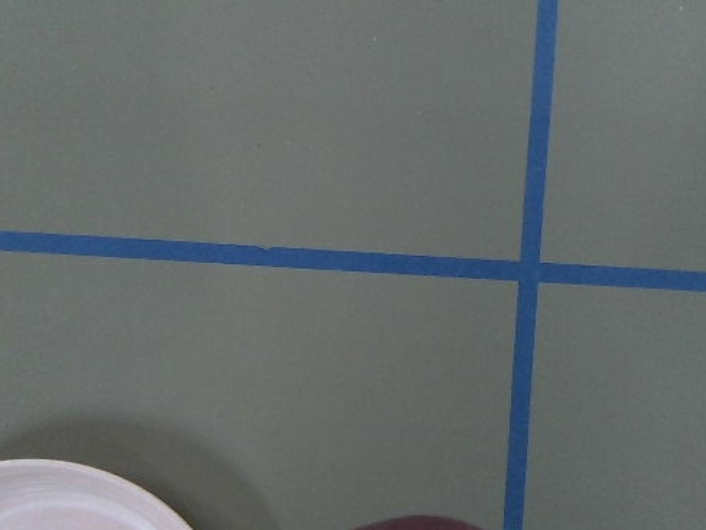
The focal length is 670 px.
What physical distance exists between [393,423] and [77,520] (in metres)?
0.17

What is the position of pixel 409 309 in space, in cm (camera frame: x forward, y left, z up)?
(34.2, -2.9, -2.3)

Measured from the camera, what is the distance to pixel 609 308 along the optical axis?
342 mm

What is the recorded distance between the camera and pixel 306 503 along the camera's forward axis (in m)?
0.34

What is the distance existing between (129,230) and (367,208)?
0.398ft

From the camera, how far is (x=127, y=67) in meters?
0.34

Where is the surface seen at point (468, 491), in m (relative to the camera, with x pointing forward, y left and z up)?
(0.342, -0.060, -0.117)

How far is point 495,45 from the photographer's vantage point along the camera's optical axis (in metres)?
0.34

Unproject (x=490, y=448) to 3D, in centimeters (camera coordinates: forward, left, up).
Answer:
(34.2, -7.1, -9.5)

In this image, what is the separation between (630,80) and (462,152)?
3.63 inches

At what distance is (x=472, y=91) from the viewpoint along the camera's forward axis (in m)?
0.34

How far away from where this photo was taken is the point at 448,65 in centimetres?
34.1

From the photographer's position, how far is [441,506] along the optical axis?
342 millimetres

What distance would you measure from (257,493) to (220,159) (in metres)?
0.17

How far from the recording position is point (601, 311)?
0.34 metres

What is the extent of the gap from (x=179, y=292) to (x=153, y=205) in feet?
0.15

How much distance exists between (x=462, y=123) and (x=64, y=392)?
0.804ft

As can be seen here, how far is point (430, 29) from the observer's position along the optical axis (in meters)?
0.34
